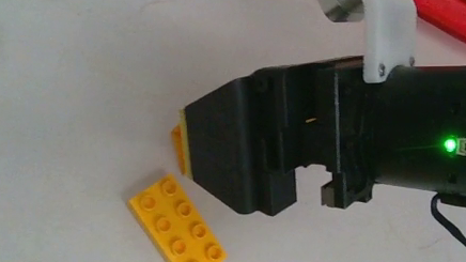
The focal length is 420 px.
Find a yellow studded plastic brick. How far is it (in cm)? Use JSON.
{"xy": [171, 220], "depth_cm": 25.2}
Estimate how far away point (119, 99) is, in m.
0.27
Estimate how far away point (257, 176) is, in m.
0.18
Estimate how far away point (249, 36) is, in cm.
33.9
